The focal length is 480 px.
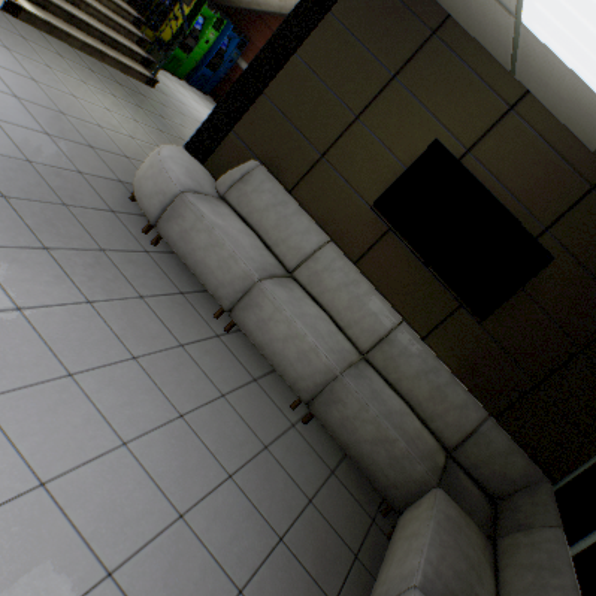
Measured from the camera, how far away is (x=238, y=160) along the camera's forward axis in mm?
5153

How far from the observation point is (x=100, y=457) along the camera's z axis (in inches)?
102

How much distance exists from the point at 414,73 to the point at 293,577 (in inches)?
165

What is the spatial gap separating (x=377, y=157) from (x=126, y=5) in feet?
20.5

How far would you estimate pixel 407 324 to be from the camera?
447 cm

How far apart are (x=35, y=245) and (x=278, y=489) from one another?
2.33 metres

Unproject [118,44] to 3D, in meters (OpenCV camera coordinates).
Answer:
(-2.73, -3.96, 7.96)

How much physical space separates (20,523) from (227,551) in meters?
1.04

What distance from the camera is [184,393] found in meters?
3.38

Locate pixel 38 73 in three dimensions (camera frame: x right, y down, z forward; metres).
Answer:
(-2.77, -2.43, 5.64)

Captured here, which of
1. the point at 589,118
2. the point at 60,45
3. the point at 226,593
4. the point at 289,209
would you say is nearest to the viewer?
the point at 226,593

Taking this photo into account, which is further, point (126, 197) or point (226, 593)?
point (126, 197)

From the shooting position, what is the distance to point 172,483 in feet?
9.05

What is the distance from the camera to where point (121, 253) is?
13.6ft

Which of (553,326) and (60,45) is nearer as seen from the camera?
(553,326)

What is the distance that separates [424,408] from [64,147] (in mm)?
4160

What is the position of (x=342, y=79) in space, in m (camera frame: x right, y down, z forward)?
(0.46, -2.11, 4.66)

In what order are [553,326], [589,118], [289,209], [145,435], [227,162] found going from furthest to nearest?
[227,162]
[289,209]
[553,326]
[589,118]
[145,435]

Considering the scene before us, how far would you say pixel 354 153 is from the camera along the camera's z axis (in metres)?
4.66

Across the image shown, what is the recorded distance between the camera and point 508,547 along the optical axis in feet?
10.9

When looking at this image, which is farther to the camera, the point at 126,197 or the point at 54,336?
the point at 126,197

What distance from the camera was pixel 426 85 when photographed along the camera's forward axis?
4.35 metres

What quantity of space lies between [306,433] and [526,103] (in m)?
3.45
